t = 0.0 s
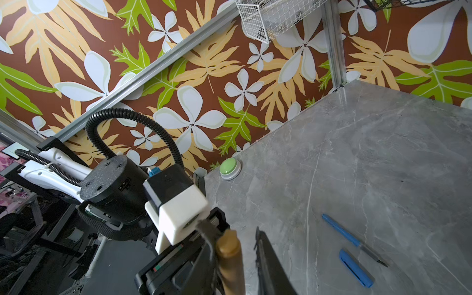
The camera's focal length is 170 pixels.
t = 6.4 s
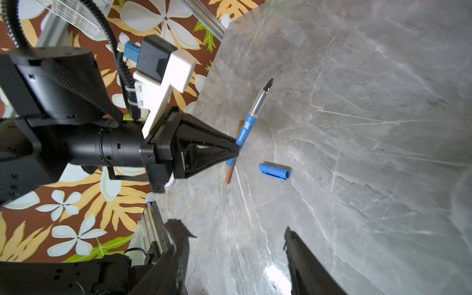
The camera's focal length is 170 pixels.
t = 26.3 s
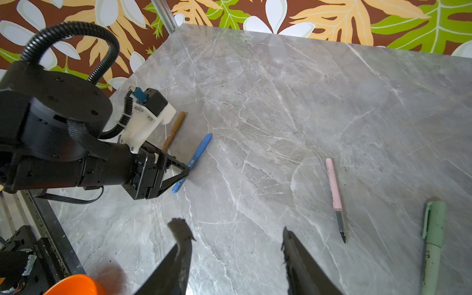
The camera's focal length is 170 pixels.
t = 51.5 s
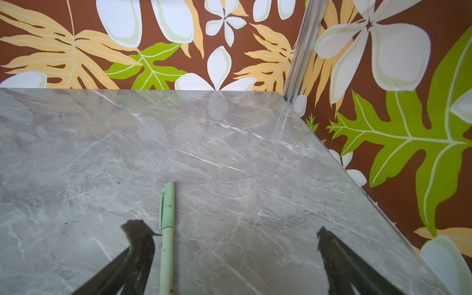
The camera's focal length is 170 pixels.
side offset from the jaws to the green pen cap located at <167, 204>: left 0.079 m
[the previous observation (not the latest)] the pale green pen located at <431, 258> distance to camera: 0.205 m
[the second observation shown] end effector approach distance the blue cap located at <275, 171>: 0.161 m
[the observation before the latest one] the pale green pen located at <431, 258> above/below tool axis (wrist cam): down 0.120 m
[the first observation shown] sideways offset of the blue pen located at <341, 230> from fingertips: right 0.218 m
